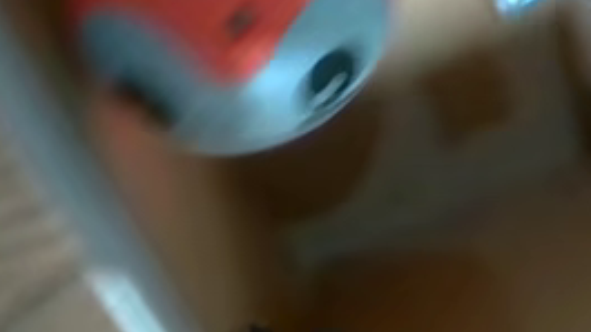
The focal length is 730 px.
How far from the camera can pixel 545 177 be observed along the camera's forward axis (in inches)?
8.26

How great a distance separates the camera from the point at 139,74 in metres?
0.112

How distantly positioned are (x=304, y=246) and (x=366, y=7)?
11.7 centimetres

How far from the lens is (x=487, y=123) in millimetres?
205

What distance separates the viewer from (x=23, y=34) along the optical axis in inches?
4.22

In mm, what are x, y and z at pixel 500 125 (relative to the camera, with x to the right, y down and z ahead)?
(58, -12, 205)

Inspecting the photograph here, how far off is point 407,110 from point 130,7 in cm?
11.2

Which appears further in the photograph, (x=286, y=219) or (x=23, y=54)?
(x=286, y=219)

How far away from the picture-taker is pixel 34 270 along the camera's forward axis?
0.745 feet

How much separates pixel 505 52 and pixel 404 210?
0.054m

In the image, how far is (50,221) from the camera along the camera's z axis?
220mm

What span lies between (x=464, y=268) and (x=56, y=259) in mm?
123

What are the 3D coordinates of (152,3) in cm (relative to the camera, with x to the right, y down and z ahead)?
(-2.1, -2.4, 10.6)

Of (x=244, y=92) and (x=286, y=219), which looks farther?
(x=286, y=219)

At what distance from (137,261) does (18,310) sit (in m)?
0.141

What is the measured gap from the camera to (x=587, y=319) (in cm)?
15.6

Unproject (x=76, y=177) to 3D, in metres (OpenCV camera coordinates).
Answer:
(-0.032, 0.002, 0.106)

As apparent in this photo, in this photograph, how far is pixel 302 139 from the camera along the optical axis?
0.207 m

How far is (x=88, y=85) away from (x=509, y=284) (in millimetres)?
112

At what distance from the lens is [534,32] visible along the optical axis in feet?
0.639
